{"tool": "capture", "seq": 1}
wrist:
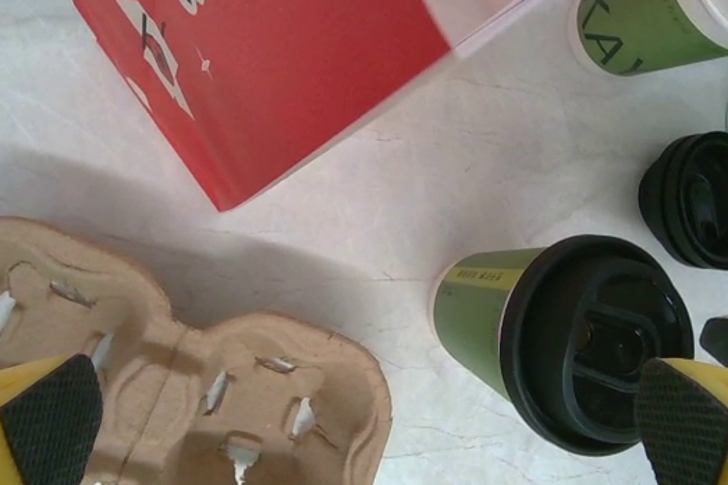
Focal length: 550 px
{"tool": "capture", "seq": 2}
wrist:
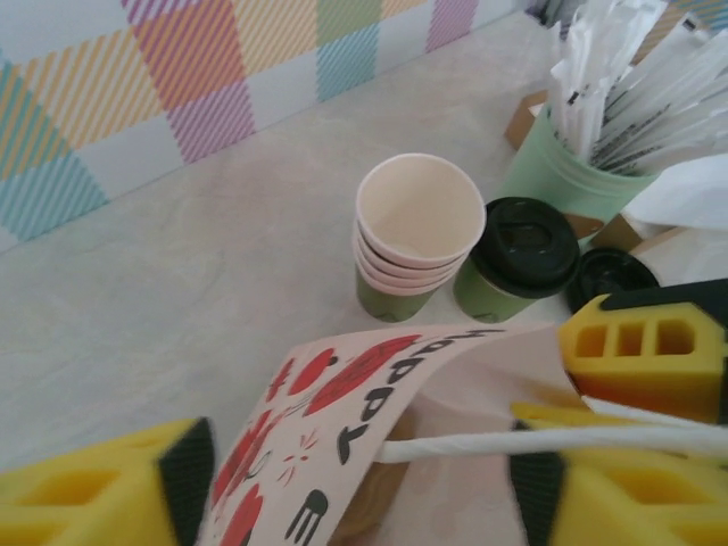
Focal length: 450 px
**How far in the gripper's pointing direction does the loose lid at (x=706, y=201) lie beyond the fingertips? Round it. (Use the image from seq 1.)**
0.25 metres

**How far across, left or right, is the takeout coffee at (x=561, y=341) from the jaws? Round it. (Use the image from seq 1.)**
0.07 metres right

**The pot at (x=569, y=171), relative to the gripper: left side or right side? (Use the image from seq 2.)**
right

